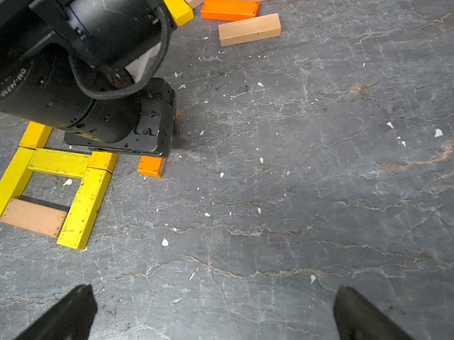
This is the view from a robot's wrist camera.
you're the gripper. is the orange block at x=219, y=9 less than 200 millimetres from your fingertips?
no

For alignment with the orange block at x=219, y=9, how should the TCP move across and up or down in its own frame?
left 1 millimetre, up 103 millimetres

